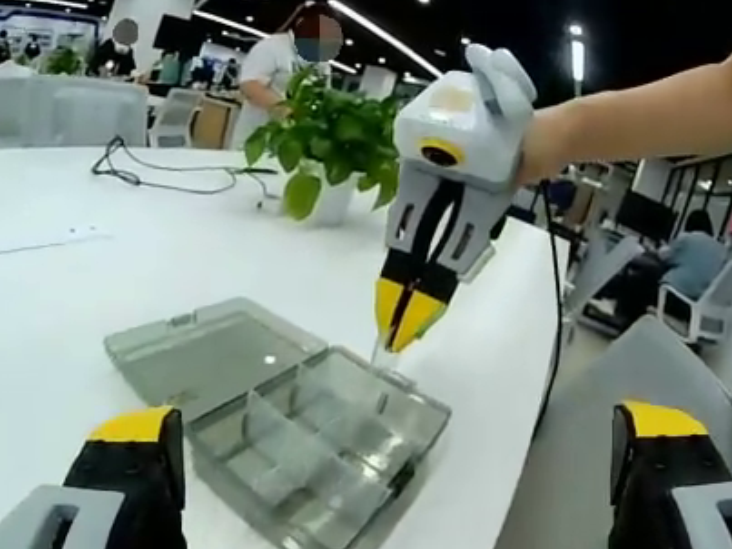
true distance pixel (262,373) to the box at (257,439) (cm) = 5.7
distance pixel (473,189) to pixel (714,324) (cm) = 244.2
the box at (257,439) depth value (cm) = 25.2
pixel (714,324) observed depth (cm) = 157.6
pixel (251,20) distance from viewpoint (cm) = 476.5
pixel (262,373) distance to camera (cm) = 29.2
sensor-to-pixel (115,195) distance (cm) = 58.9
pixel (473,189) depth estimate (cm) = 24.6
